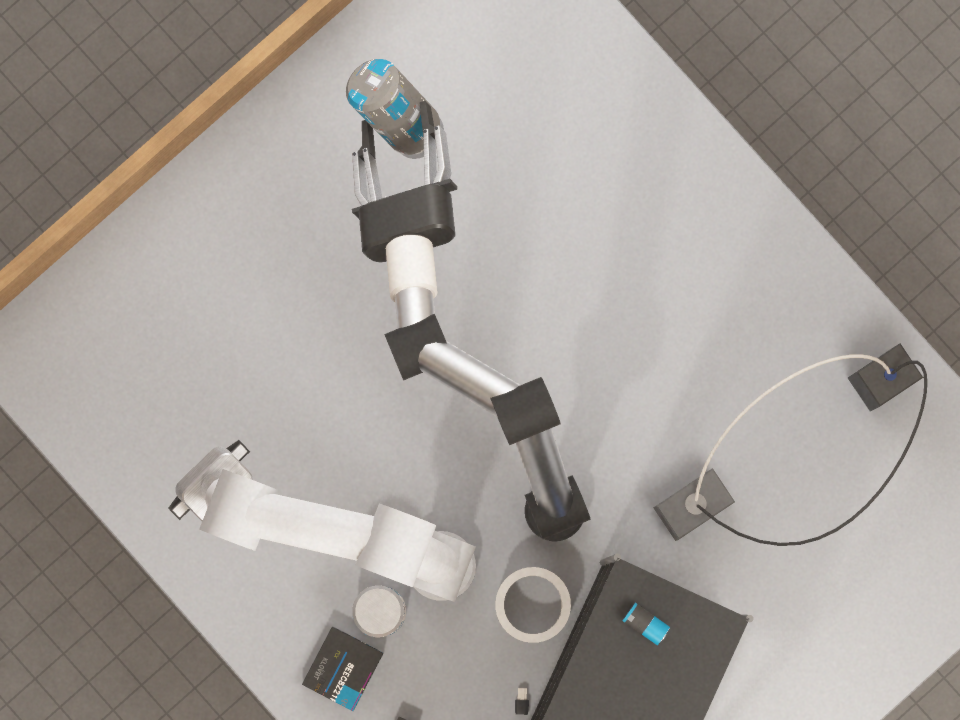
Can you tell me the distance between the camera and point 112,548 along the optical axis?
508.0cm

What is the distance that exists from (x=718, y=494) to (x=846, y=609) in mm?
238

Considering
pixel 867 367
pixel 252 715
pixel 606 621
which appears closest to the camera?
pixel 606 621

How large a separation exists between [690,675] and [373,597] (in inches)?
20.97

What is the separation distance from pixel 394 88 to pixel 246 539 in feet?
2.076

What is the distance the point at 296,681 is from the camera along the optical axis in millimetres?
4319

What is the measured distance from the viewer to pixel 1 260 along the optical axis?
5.113 meters

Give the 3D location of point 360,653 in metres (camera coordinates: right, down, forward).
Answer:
(-0.156, 0.382, 4.294)

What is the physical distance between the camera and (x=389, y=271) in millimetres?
4016

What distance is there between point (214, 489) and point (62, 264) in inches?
25.36

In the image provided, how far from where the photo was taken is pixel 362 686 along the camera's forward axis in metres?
4.290

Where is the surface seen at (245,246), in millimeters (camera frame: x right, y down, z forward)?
(-310, -150, 4362)

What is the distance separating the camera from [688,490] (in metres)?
4.266

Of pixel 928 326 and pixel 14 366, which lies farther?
pixel 928 326

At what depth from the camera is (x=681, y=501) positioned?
4265 mm

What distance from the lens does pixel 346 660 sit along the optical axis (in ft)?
14.084

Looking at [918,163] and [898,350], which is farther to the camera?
[918,163]
